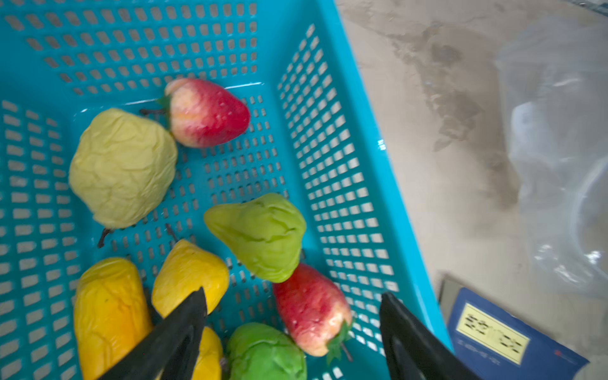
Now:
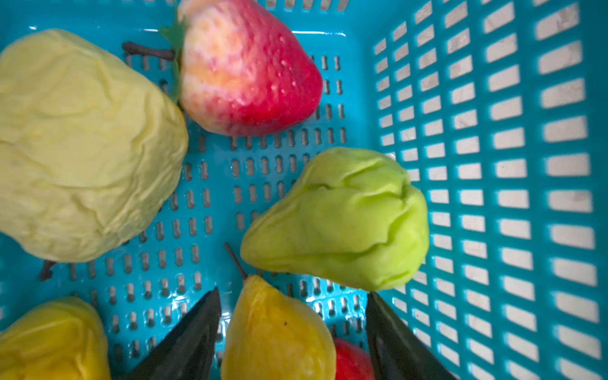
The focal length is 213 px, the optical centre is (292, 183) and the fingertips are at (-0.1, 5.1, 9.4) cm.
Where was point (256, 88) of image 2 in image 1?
[208, 118]
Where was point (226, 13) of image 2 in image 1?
[189, 88]
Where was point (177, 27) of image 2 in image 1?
[165, 98]
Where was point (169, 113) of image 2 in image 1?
[167, 136]
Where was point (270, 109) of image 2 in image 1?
[218, 127]
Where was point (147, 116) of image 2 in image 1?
[157, 138]
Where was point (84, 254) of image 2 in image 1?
[128, 216]
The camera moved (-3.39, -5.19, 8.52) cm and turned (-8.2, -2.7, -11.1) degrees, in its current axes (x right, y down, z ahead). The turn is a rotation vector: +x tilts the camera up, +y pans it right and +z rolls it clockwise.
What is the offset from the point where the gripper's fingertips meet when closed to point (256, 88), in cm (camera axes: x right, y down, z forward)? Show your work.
In image 1: (208, 118)
Lens distortion: small
With the camera's turn undone = (208, 118) rotated by (8.2, 2.7, 11.1) degrees = (232, 69)
Parallax in x = 232 - 256 = -24 px
Pixels from centre = 232 - 292 = -60 px
Depth = (focal length * move right - pixels from centre * move ahead) / parallax = (213 * (-3.39) - (-60) * 8.52) / (-24) = (-722.07 - (-511.2)) / (-24) = -210.87 / (-24) = 8.8 cm
Right of the camera ≈ -1.5 cm
Down from the camera ≈ -3.7 cm
From the fingertips = (right, down, depth) - fingertips = (-1.5, -3.7, 8.8) - (-0.1, 5.1, 9.4) = (-1.4, -8.8, -0.6) cm
Between the fingers? no
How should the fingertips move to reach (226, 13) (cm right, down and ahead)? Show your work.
In image 1: (189, 88)
Lens distortion: small, but non-square pixels can throw off triangulation
Depth by eye ≈ 7.9 cm
Right of the camera ≈ -2.4 cm
Down from the camera ≈ -5.9 cm
From the fingertips = (right, down, depth) - fingertips = (-2.4, -5.9, 7.9) - (-0.1, 5.1, 9.4) = (-2.3, -11.0, -1.5) cm
Between the fingers? no
